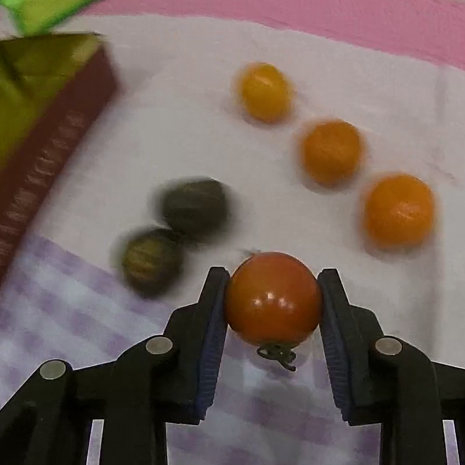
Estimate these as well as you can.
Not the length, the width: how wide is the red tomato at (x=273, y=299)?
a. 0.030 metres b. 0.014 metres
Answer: a
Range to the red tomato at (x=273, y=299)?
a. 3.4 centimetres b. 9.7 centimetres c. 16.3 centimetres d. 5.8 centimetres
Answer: b
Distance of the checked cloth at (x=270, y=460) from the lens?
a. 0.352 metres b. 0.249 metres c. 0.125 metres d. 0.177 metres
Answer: c
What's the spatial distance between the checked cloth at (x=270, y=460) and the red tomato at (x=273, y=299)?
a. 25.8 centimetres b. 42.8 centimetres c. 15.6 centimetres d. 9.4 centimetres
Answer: d
